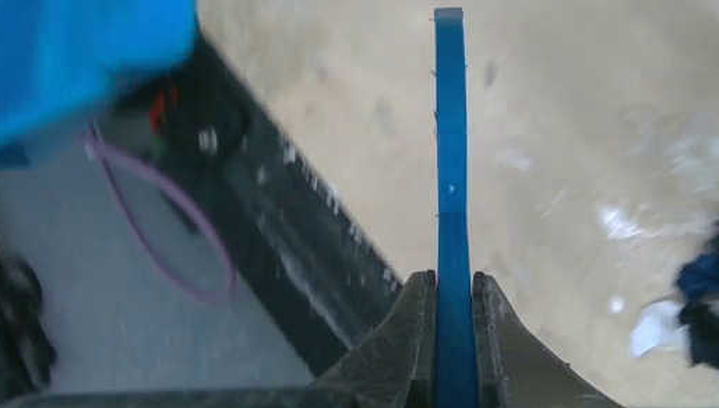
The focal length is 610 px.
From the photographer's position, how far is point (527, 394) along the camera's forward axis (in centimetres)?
7.6

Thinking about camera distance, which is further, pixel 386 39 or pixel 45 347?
pixel 45 347

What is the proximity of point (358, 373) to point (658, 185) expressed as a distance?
0.879 ft

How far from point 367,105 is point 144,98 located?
0.673ft

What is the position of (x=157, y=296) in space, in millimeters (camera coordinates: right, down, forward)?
(-172, 81, 559)

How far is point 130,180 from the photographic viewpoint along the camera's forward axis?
1.801 ft

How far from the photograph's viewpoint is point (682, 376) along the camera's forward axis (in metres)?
0.310

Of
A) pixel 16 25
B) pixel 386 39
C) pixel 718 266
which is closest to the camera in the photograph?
pixel 16 25

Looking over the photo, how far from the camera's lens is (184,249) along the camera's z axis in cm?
52.4

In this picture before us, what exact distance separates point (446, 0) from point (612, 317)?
0.683 feet

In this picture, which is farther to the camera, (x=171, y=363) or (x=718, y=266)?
(x=171, y=363)

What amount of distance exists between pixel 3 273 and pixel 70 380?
13.6 centimetres

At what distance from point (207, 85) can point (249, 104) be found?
0.122ft

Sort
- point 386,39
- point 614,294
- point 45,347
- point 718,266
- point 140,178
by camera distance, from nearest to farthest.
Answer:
point 718,266
point 614,294
point 386,39
point 140,178
point 45,347

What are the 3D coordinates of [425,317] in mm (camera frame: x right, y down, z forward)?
(12, 21, 109)

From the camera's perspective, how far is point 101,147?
21.94 inches

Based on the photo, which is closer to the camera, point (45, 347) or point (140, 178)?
point (140, 178)

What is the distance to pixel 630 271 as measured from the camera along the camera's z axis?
0.317 metres

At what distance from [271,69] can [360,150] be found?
91 mm

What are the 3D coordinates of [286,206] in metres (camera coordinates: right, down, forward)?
(-0.050, 0.002, 0.451)

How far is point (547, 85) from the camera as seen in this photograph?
0.326 m

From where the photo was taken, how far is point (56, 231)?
0.631 m

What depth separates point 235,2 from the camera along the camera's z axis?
0.450 meters
